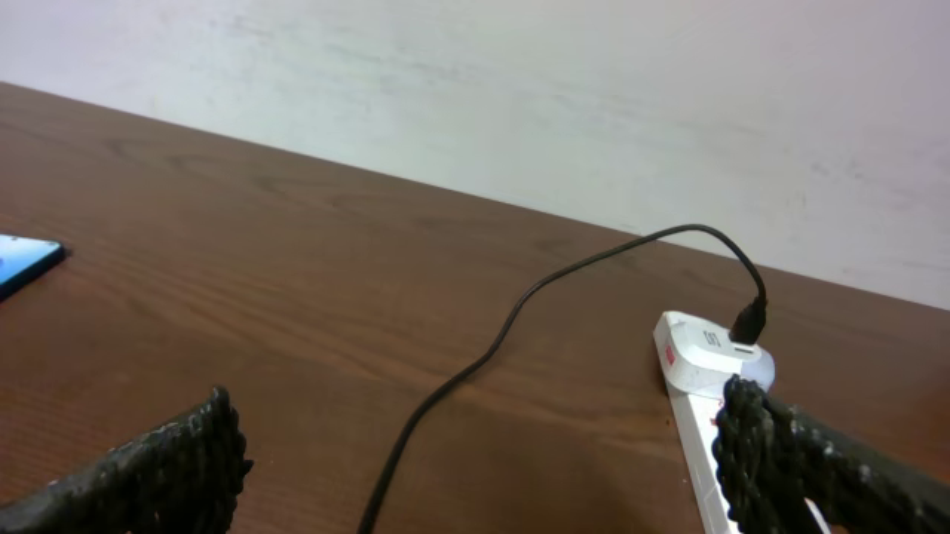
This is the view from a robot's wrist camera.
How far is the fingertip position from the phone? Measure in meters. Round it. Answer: 0.43 m
